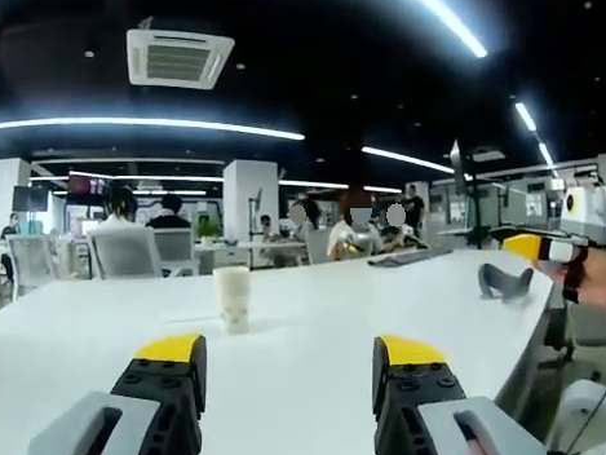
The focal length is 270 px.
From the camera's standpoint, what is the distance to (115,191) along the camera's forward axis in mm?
1273

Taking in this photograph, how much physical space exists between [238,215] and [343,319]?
14.796 ft

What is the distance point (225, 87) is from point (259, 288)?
2721 millimetres

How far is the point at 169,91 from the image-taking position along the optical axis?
106.61 inches

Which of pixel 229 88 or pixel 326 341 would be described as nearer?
pixel 326 341

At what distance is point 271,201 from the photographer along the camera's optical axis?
5.298m

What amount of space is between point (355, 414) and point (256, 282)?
82.0 cm

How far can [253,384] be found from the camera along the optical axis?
0.326 m

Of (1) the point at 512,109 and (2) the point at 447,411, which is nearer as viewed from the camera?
(2) the point at 447,411

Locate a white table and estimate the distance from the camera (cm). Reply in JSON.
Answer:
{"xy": [312, 383], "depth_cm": 33.1}

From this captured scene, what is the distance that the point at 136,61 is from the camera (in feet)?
5.639

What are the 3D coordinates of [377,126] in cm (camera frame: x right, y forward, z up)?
(118.5, 397.7, 158.0)

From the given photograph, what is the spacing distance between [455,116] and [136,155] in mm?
5629

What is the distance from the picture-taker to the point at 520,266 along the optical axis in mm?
865

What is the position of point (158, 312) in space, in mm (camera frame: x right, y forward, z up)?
(-374, 618, -224)

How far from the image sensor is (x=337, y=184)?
539.6 cm

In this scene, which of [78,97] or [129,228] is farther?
[78,97]

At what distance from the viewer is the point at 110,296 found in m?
0.715
